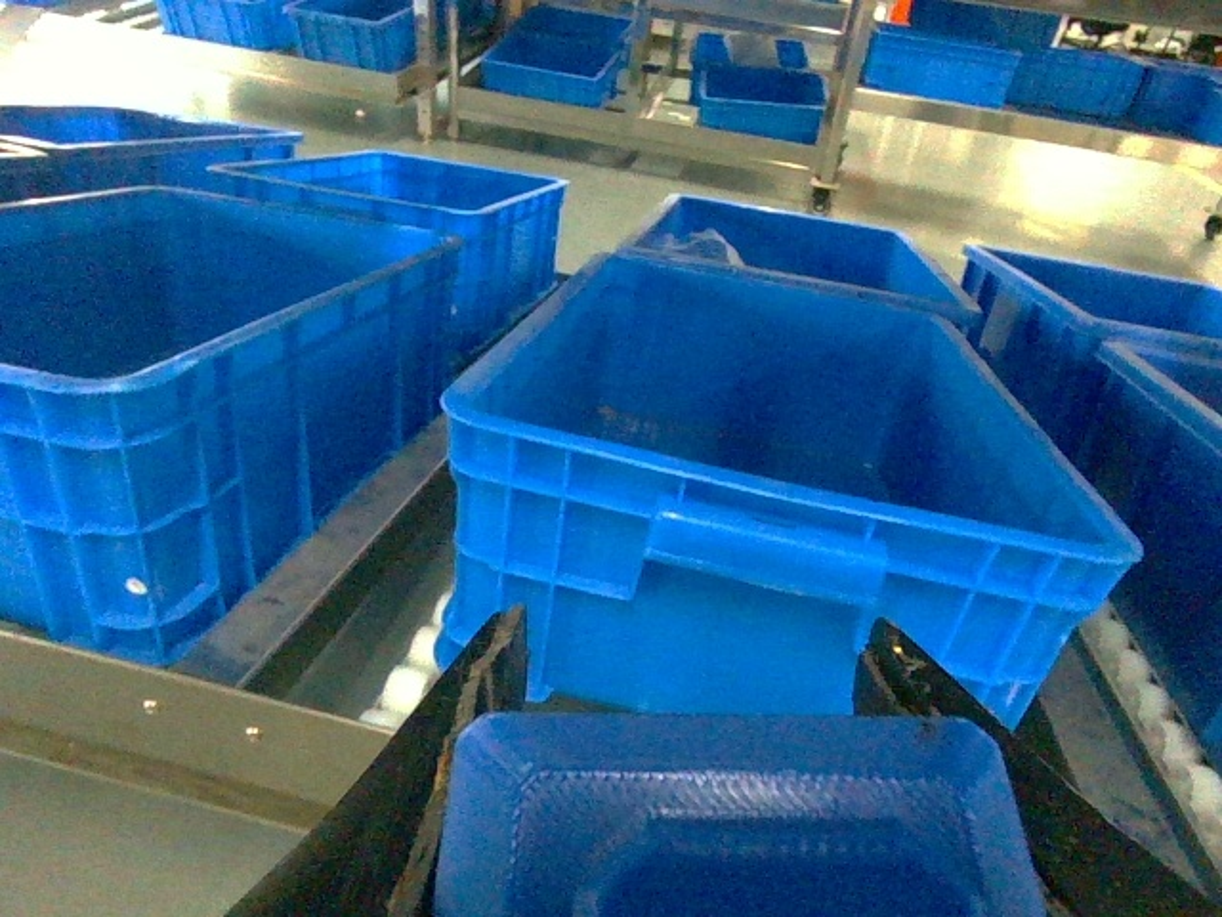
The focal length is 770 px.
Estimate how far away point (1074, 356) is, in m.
0.716
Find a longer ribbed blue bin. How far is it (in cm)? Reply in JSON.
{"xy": [592, 816], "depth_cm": 5.8}
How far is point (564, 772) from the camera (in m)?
0.059
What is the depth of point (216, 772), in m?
0.402
